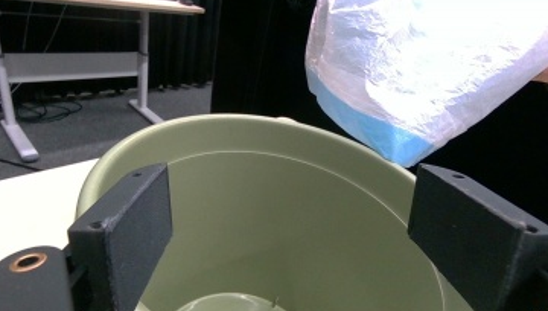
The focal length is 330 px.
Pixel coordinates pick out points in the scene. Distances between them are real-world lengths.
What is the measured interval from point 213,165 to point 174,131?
5.0 centimetres

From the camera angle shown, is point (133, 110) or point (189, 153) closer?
point (189, 153)

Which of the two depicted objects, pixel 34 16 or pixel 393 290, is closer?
pixel 393 290

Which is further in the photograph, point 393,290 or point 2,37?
point 2,37

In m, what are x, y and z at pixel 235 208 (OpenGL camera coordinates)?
(-0.035, -0.047, -0.293)

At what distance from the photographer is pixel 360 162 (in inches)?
10.63

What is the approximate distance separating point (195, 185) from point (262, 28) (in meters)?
1.514

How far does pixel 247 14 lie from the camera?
1.577m

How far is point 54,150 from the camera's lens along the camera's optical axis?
161.4 centimetres

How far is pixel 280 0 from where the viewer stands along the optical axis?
163.7cm

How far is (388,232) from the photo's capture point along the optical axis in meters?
0.251

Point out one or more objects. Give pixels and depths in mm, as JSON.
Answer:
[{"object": "wall", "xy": [262, 43], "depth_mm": 1664}]

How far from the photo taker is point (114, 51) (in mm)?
1991

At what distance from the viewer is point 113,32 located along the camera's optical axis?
1.930 m

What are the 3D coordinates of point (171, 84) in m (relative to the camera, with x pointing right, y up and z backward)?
(-0.816, 0.560, -2.593)

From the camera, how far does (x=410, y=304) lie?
219 millimetres

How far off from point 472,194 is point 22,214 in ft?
1.551

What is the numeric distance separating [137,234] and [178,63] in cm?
266.0
